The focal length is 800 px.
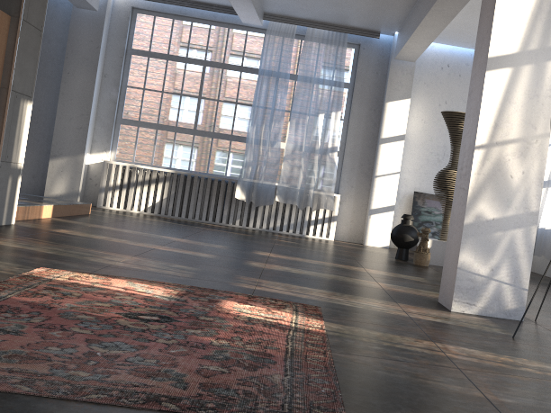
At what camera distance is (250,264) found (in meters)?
7.74

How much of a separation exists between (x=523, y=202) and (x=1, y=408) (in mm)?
4659

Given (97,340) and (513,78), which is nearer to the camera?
(97,340)

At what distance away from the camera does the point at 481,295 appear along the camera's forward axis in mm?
6128

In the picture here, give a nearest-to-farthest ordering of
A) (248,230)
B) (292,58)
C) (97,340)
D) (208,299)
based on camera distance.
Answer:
(97,340) < (208,299) < (248,230) < (292,58)

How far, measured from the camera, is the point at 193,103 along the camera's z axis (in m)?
15.1

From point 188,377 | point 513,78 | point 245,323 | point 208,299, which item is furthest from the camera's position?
point 513,78

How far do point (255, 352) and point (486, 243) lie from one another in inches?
122

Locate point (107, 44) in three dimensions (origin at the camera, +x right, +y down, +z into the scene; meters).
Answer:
(-3.07, -2.99, 15.11)

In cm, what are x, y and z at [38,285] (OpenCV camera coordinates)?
(-132, 44, 464)

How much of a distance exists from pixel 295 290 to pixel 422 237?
525cm

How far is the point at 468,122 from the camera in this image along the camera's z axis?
6.50m

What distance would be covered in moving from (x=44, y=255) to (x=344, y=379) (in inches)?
141

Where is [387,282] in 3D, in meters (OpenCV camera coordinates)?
(1.10, 0.75, 7.80)

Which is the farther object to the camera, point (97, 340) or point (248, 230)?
point (248, 230)

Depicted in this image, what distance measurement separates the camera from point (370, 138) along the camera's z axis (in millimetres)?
15017

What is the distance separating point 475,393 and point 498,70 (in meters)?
3.47

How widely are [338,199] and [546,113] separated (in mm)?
8674

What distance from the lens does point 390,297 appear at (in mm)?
6549

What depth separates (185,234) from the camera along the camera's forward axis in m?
10.8

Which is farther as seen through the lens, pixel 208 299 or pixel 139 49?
pixel 139 49

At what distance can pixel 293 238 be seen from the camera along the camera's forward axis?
44.2 ft

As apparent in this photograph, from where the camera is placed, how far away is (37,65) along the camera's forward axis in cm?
868
